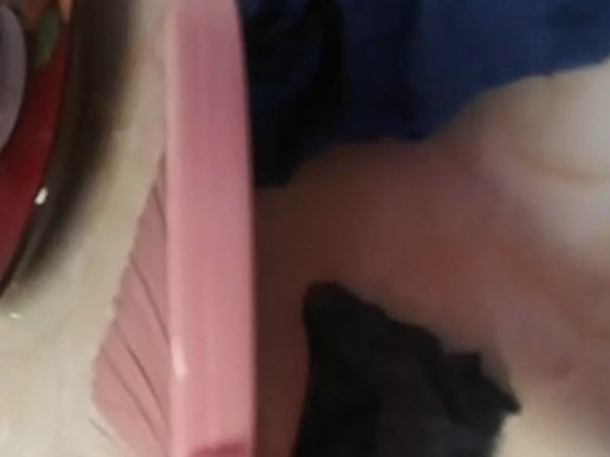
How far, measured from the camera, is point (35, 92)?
25.0 cm

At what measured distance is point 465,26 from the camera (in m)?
0.145

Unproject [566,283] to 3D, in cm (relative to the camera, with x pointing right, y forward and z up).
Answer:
(4.0, 14.1, -0.8)

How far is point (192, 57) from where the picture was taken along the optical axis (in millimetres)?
119

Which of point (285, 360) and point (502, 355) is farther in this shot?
point (285, 360)

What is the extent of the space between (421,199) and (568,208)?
0.095 feet

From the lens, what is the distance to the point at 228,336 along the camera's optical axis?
111mm

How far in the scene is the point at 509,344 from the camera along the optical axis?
5.81 inches

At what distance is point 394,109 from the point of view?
15.8cm

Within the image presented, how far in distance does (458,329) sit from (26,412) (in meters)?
0.153

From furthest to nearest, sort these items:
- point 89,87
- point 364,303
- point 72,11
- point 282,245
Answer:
point 89,87 → point 72,11 → point 282,245 → point 364,303

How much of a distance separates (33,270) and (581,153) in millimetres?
173

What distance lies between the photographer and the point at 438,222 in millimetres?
159

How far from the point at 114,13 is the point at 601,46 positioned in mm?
142

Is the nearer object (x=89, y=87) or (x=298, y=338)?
(x=298, y=338)

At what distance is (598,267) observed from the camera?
0.449ft

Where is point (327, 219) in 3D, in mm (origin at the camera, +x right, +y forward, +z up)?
(4, 178, 2)

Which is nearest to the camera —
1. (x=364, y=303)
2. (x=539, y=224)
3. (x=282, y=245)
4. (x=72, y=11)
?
(x=539, y=224)

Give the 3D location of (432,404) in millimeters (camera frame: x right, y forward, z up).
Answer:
(21, 152, -29)

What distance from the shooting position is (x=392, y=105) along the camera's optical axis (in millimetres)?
158

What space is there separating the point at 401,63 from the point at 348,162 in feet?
0.090
